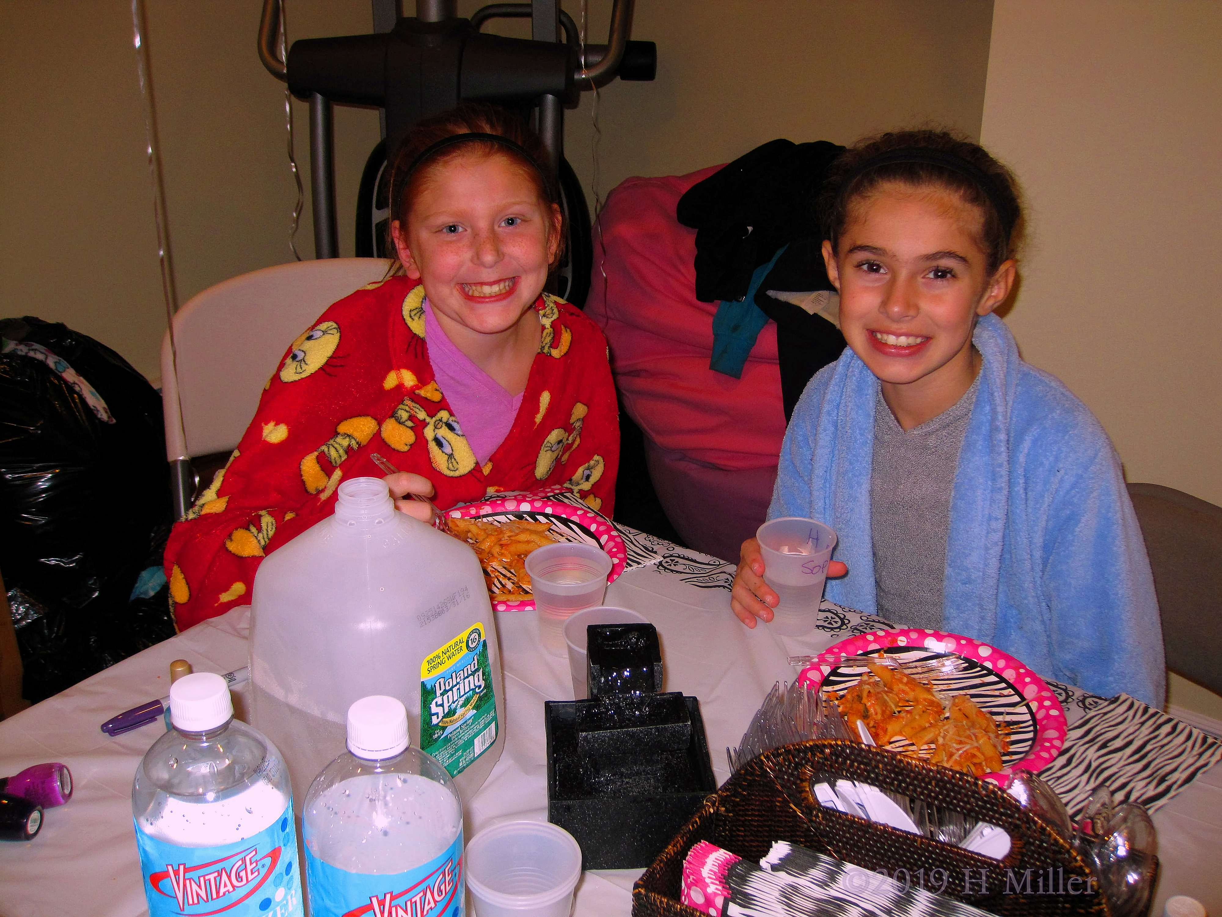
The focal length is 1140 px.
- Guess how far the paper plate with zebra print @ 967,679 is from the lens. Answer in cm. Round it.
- ~89 cm
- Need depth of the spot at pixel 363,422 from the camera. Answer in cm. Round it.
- ~128 cm
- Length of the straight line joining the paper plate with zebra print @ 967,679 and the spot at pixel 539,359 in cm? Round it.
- ~67 cm
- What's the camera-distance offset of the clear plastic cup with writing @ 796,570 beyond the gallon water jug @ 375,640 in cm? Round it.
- ~25 cm
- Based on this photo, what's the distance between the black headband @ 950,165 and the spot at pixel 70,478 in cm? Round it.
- ~122 cm
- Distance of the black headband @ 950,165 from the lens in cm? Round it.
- ~112 cm
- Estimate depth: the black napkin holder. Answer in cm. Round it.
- ~76 cm
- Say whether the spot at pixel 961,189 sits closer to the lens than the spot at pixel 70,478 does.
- yep
